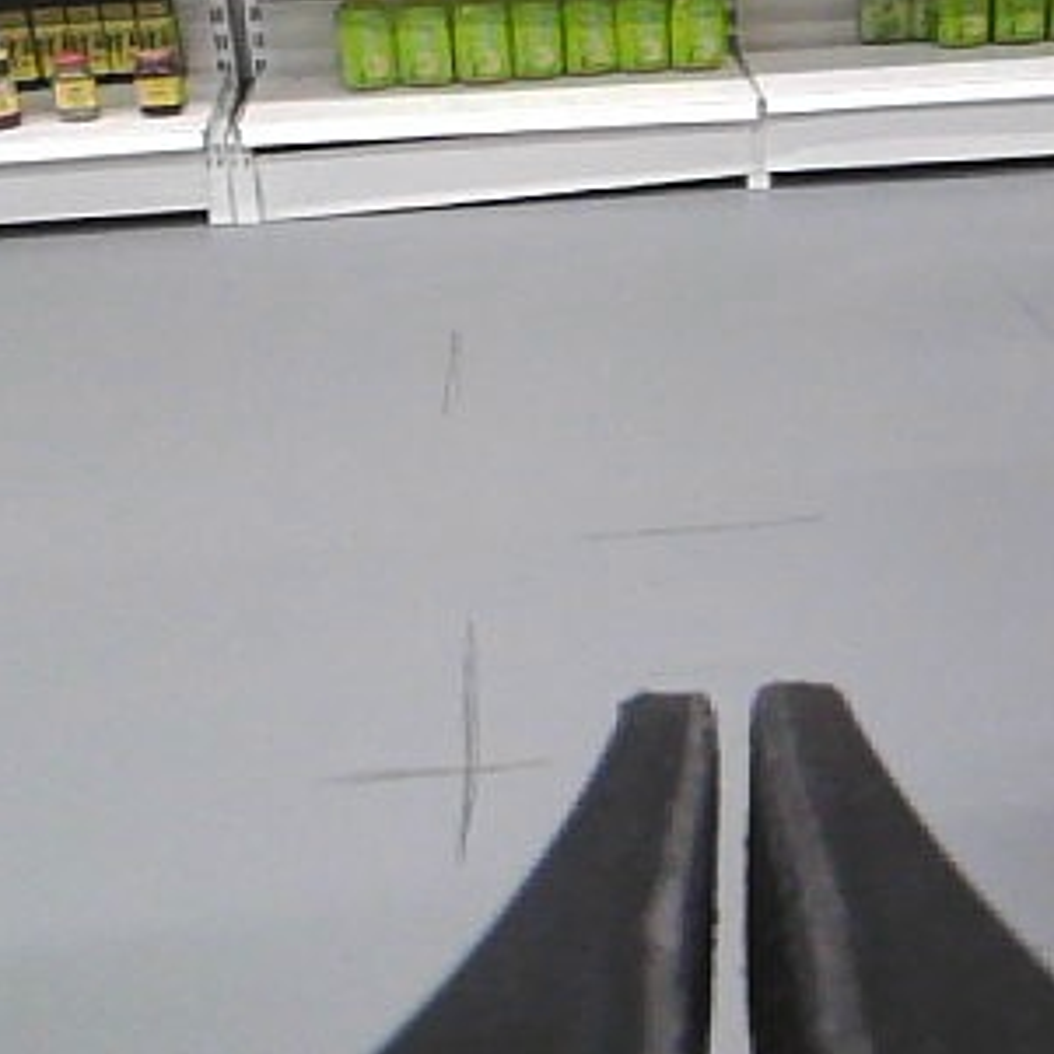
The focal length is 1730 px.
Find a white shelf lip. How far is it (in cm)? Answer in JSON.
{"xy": [288, 110], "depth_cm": 306.9}
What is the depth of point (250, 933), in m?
1.465
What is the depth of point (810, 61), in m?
3.277
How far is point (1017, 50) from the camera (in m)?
3.291
